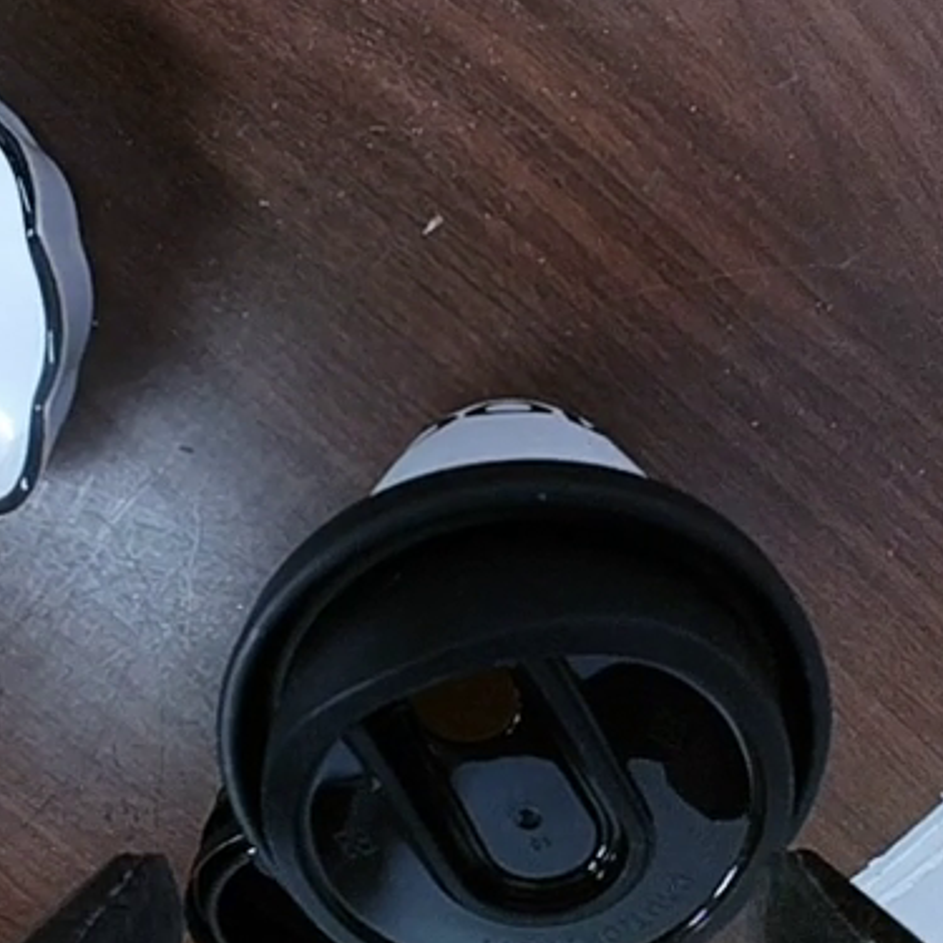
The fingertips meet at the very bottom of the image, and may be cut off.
Operator: If the end effector should aim straight at the takeout coffee, what in-plane move is needed?
Robot: 0.8 cm right, then 1.6 cm up
Operator: Along the direction of approach, how far does the takeout coffee lie ahead of the tips?
Robot: 1.6 cm
